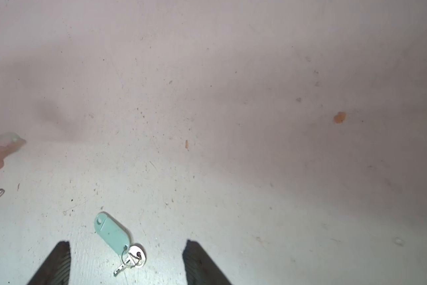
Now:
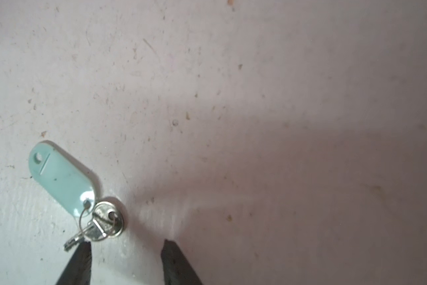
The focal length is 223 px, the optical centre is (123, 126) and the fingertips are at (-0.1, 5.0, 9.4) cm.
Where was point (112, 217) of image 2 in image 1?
[138, 255]
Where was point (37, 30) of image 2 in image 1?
[99, 153]
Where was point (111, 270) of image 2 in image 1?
out of view
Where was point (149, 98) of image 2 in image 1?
[154, 190]
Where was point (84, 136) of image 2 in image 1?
[123, 209]
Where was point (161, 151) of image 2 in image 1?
[161, 218]
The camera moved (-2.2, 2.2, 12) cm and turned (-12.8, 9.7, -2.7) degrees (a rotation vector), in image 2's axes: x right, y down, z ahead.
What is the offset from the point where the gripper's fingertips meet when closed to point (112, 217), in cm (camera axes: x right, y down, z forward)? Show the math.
In image 1: (138, 255)
Lens distortion: small, but non-square pixels can throw off triangulation
Estimated depth ~ 11.6 cm
Right of the camera ~ -0.6 cm
Down from the camera ~ 4.4 cm
From the fingertips = (right, down, depth) - fingertips = (-0.6, 4.4, 11.6) - (-0.1, 5.0, 9.4) = (-0.5, -0.6, 2.2) cm
Between the fingers? no
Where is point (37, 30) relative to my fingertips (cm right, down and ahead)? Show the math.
In image 1: (99, 153)
Lens distortion: small, but non-square pixels can throw off triangulation
Estimated depth ~ 12.9 cm
Right of the camera ~ -5.0 cm
Down from the camera ~ -5.2 cm
From the fingertips = (right, down, depth) - fingertips = (-5.0, -5.2, 12.9) - (-0.1, 5.0, 9.4) = (-4.9, -10.2, 3.5) cm
Between the fingers? no
